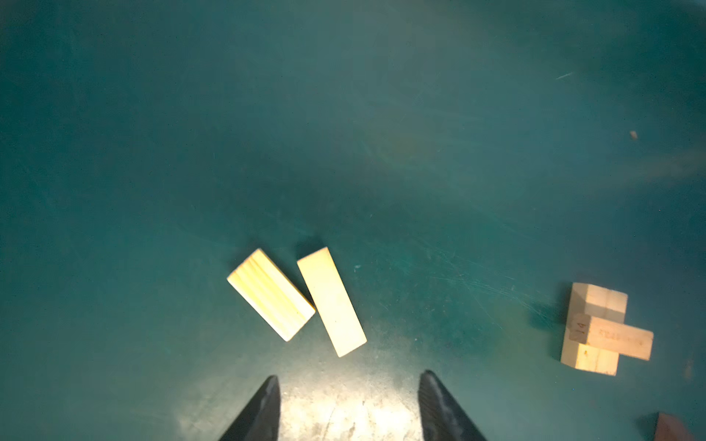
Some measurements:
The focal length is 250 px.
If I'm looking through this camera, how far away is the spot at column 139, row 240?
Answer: Around 17.4 centimeters.
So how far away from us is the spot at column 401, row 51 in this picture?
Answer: Around 21.4 centimeters.
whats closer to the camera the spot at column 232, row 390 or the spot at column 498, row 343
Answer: The spot at column 232, row 390.
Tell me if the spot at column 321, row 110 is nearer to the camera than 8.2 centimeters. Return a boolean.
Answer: False
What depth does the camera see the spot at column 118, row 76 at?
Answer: Around 17.2 centimeters.
